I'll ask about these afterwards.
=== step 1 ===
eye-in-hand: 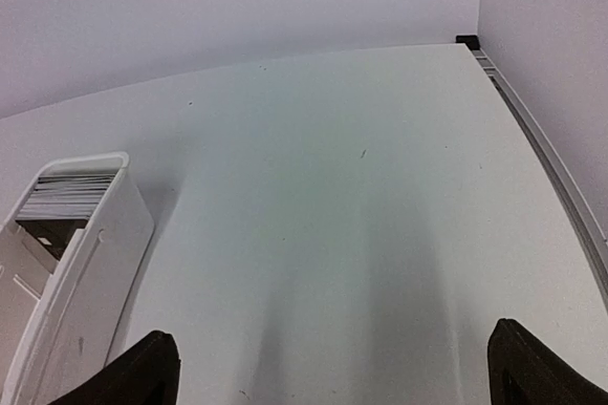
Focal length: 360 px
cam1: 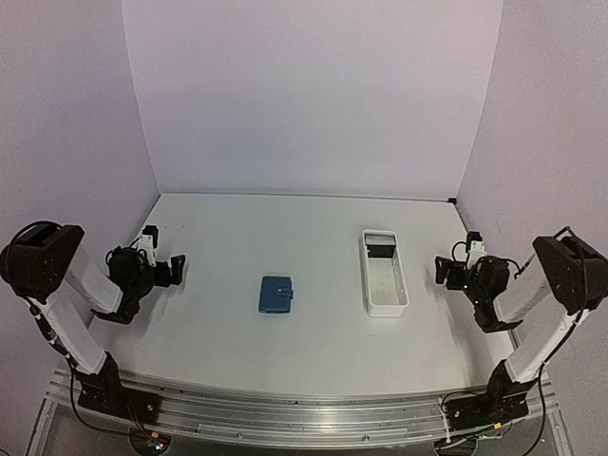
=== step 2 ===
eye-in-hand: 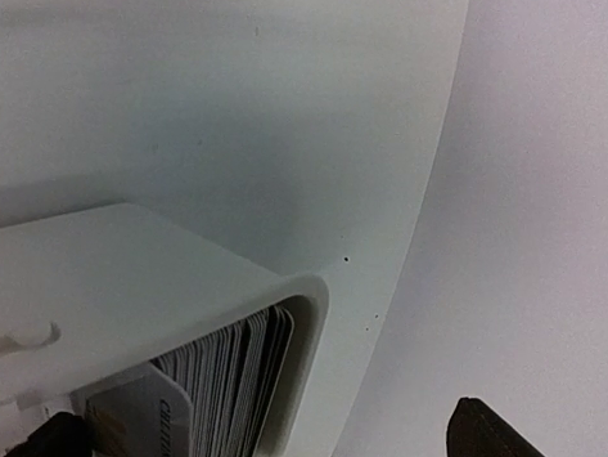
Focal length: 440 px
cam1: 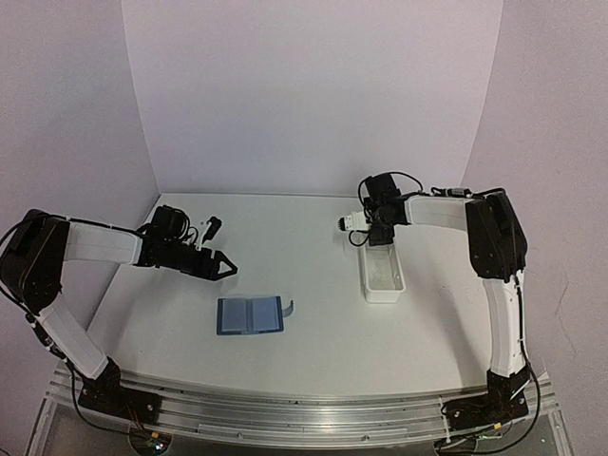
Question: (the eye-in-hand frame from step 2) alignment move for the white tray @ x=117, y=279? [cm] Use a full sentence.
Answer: The lateral and vertical move bringing the gripper in line with the white tray @ x=117, y=279 is 2.7 centimetres left and 4.1 centimetres up.

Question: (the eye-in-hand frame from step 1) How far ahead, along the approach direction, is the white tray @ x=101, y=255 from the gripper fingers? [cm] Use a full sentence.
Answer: The approach depth from the fingertips to the white tray @ x=101, y=255 is about 7.9 centimetres.

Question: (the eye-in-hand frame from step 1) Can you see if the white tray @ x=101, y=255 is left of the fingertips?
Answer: Yes

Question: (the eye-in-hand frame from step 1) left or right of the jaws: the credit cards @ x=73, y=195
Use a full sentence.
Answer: The credit cards @ x=73, y=195 are positioned to the gripper's left.

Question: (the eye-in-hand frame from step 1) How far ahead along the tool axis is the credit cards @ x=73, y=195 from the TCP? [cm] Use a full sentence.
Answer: The forward offset of the credit cards @ x=73, y=195 from the gripper's fingertips along the approach axis is 12.6 centimetres.

